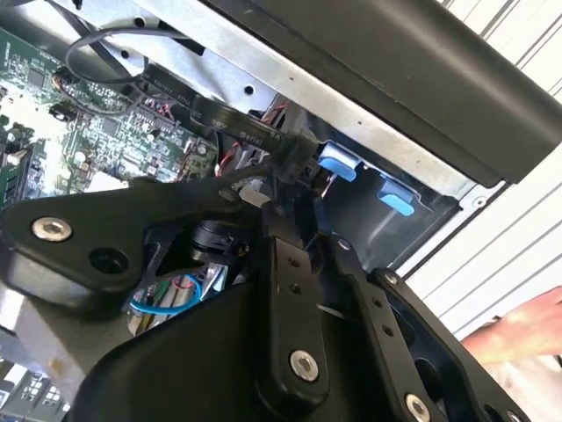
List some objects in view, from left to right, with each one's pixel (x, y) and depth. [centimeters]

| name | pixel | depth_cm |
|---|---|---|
| thin black cable | [78, 104] | 26.4 |
| thin black cable | [79, 25] | 24.8 |
| green circuit board | [147, 141] | 28.6 |
| thin black cable | [160, 98] | 26.1 |
| thin black cable | [216, 136] | 28.3 |
| blue plastic clip | [333, 158] | 14.1 |
| blue plastic clip | [394, 195] | 14.6 |

